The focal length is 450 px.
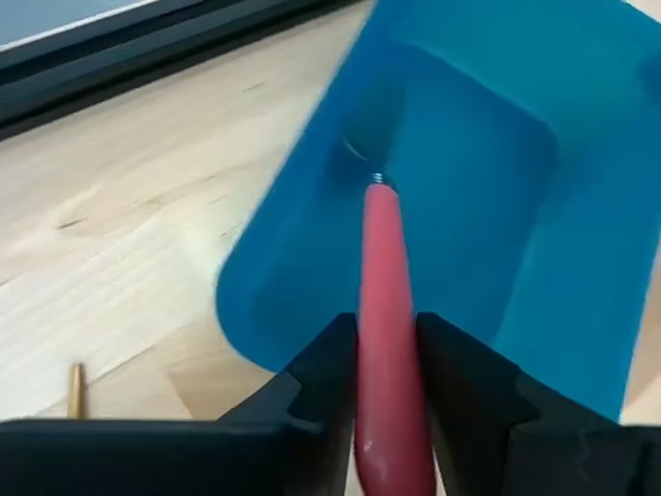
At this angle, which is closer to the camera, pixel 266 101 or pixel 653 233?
pixel 653 233

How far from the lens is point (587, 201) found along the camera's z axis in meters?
0.20

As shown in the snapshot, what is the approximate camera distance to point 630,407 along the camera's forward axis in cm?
20.9

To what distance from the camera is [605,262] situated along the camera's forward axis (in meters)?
0.17

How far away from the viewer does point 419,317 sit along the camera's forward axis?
0.10 m

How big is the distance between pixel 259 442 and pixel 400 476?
4.7 cm

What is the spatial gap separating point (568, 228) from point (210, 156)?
16.2cm

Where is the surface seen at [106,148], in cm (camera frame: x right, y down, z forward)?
(-9.1, -4.1, 18.3)

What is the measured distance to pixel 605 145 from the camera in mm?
203

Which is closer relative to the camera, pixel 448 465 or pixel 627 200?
pixel 448 465

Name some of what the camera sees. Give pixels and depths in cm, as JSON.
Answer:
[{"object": "blue bin", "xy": [503, 207], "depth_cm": 21.8}]

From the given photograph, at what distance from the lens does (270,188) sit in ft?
0.62

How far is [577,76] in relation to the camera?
20.6cm

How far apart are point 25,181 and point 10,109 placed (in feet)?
0.09

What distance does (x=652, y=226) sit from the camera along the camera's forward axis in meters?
0.15

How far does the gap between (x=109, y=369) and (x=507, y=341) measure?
0.541 ft

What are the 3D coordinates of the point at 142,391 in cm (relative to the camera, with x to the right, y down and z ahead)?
(-7.0, 5.4, 16.7)

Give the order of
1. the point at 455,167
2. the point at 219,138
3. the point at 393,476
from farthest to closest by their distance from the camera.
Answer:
1. the point at 455,167
2. the point at 219,138
3. the point at 393,476
